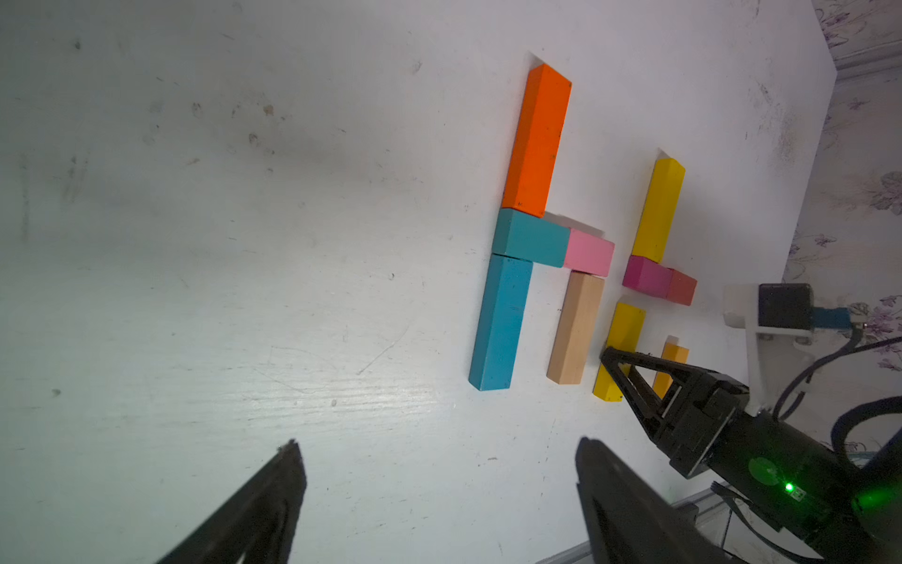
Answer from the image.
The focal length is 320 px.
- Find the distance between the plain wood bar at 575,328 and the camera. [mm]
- About 263 mm
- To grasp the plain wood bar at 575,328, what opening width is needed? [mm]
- About 32 mm
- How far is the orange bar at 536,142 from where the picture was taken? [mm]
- About 211 mm
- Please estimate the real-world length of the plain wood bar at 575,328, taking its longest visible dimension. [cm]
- About 8.9 cm
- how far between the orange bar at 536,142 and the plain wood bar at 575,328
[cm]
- About 14.3 cm
